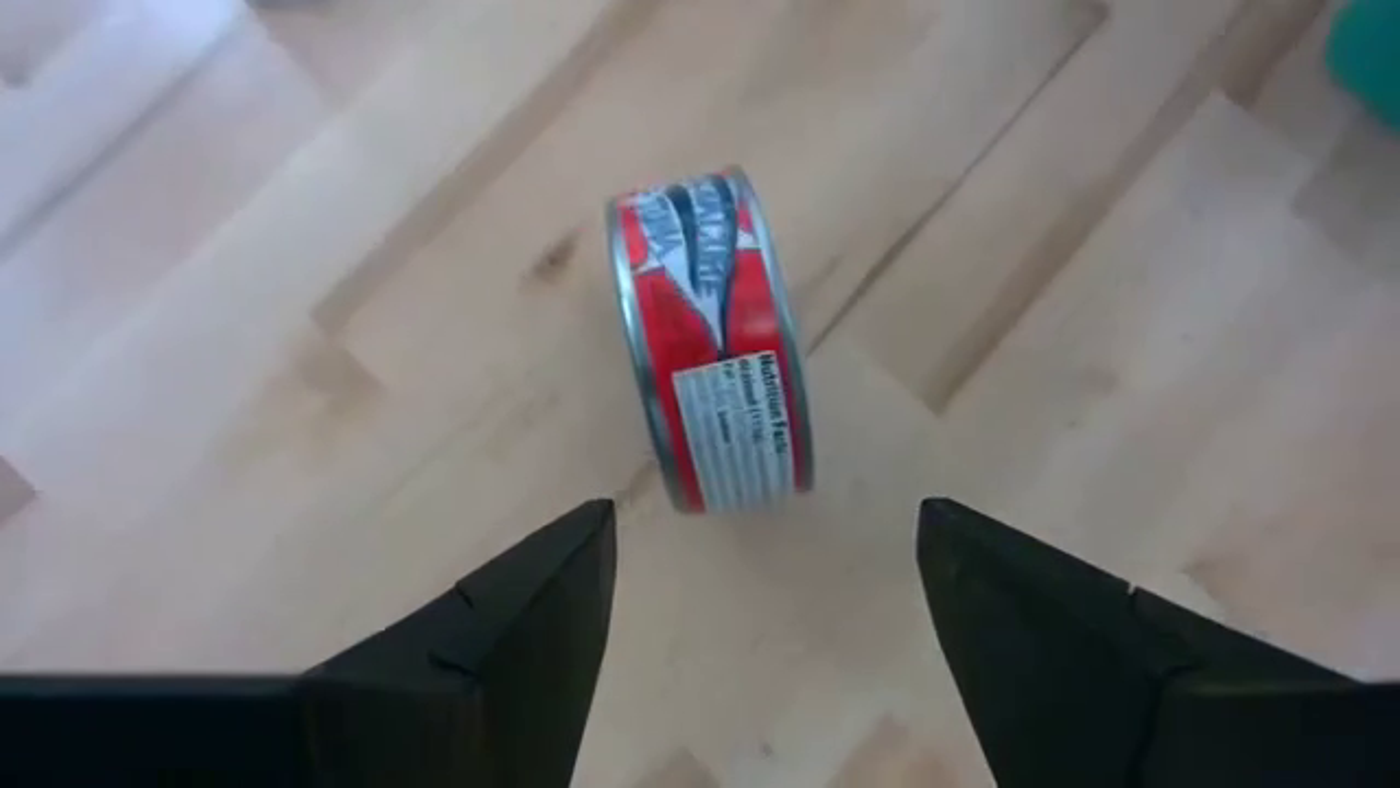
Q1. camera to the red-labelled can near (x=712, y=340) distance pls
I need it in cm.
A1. Its depth is about 14.4 centimeters.

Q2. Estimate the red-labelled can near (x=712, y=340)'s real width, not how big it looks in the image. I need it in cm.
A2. About 3.4 centimeters, judging by the image.

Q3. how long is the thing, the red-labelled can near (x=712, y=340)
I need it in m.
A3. It measures roughly 0.074 meters.

